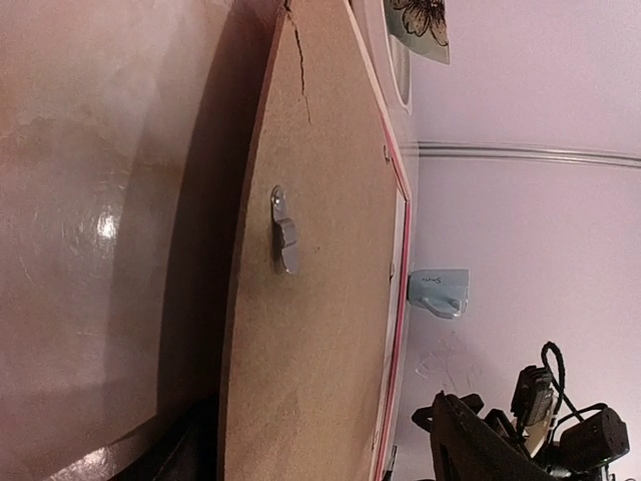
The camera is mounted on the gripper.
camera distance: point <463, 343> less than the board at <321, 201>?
no
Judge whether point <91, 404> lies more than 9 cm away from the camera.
no
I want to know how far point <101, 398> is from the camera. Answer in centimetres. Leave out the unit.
6.4
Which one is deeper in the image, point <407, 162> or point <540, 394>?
point <407, 162>
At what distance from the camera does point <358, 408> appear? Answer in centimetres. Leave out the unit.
24.0
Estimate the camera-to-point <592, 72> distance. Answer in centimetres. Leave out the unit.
49.3
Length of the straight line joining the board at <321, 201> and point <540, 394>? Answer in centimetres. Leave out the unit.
25.9
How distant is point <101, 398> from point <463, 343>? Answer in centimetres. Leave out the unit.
80.6
